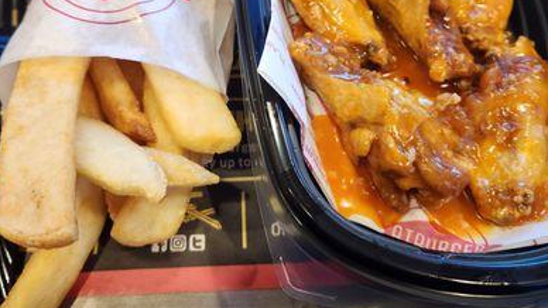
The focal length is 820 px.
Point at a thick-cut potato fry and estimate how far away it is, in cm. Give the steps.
Pixel: (40, 154)
Edge pixels: (30, 246), (50, 58)
Span in pixels = √((50 − 30)² + (246 − 58)²) = 189 px
Real span ≈ 6.9 cm
Distance from the camera = focal length × real span / span in pixels = 820 × 6.9 / 189 = 29.9 cm
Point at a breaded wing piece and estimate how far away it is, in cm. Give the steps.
Pixel: (514, 136)
Edge pixels: (511, 223), (520, 37)
Span in pixels = √((520 − 511)² + (223 − 37)²) = 186 px
Real span ≈ 7.6 cm
Distance from the camera = focal length × real span / span in pixels = 820 × 7.6 / 186 = 33.5 cm
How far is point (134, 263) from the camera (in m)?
0.343
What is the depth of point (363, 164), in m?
0.337
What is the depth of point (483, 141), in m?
0.338
